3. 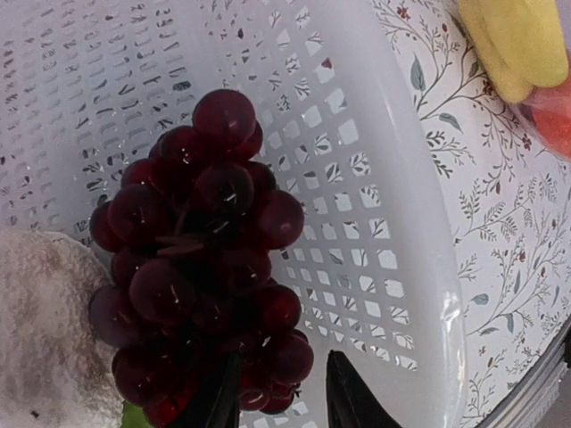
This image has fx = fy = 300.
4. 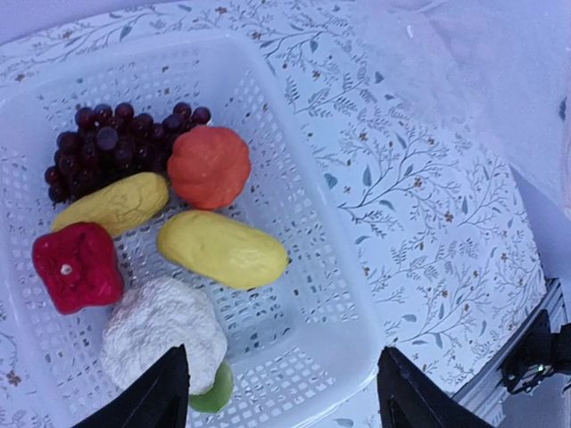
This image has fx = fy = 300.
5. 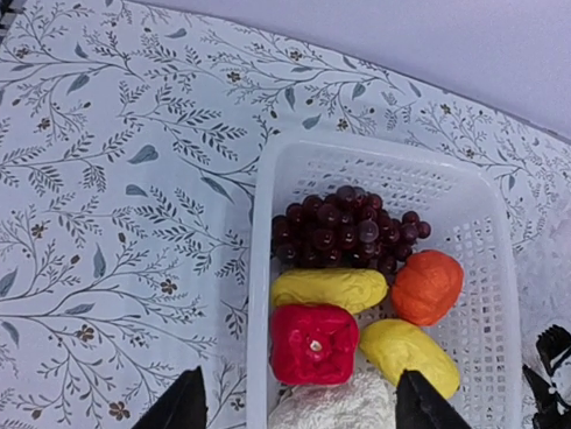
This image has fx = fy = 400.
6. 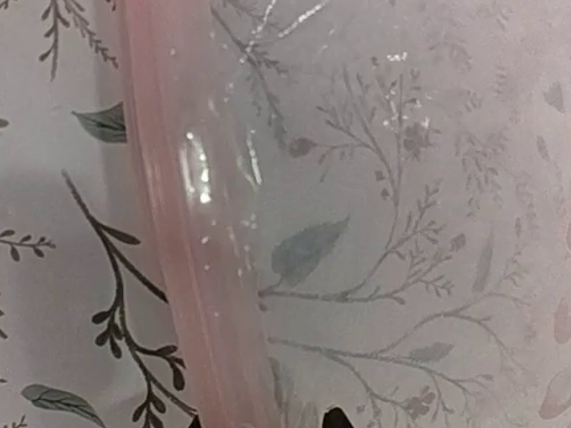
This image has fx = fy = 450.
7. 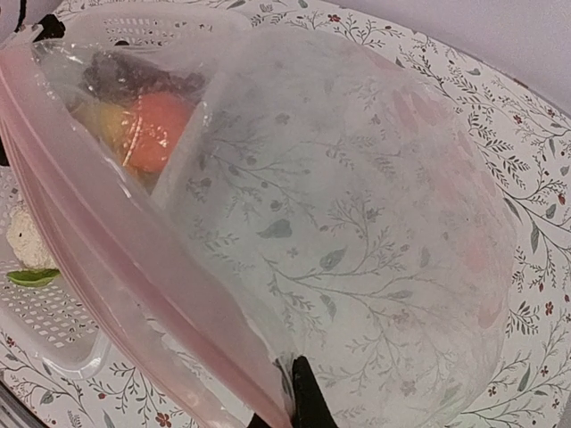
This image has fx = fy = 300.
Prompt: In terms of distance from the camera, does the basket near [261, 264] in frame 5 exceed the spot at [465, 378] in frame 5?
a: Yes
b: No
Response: b

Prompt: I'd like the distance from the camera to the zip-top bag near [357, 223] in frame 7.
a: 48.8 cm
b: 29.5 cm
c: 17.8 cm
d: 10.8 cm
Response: b

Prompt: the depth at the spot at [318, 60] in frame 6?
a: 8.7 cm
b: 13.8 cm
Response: b

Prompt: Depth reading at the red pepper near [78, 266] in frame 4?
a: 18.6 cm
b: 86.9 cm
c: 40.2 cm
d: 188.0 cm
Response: a

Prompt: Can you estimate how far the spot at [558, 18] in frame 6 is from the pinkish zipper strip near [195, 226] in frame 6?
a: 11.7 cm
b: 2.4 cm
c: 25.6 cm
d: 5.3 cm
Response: c

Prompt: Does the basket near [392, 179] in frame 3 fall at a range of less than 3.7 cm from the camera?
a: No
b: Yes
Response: a

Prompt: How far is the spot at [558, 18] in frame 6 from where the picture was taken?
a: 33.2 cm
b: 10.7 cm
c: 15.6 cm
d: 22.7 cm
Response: d

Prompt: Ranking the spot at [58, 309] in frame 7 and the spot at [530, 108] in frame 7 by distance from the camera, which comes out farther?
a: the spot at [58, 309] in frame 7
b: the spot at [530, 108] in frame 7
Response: b

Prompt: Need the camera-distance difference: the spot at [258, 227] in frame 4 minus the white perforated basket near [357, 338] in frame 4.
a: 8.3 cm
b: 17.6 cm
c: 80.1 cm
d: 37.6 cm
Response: a

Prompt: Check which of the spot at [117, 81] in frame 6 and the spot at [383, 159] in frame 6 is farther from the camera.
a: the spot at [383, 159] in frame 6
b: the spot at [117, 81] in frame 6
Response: a

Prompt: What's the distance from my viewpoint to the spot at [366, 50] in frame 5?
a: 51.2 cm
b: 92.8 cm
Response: a

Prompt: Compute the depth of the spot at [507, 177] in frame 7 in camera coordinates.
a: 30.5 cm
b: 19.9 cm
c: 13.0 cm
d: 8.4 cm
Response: a

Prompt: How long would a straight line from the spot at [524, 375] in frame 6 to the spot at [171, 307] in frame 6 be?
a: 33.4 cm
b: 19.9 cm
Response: b

